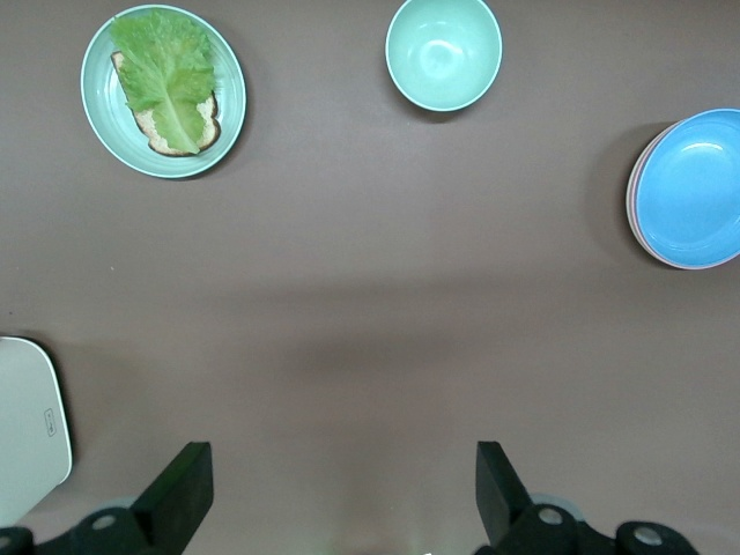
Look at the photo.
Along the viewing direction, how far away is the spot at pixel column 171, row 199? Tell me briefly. Around 59.2 cm.
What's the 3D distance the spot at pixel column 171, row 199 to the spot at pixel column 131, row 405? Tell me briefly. Estimated: 30.8 cm.
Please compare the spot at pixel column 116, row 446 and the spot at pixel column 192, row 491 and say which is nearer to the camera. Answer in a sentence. That's the spot at pixel column 192, row 491.
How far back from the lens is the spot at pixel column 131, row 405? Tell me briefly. 65.0 cm.
